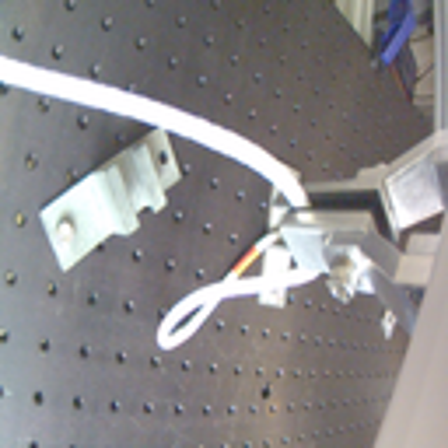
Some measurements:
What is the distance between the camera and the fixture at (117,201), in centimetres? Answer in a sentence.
The camera is separated from the fixture at (117,201) by 18.7 cm.

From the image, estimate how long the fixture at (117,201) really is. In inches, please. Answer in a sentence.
The longest measurement of the fixture at (117,201) is around 3.4 in.

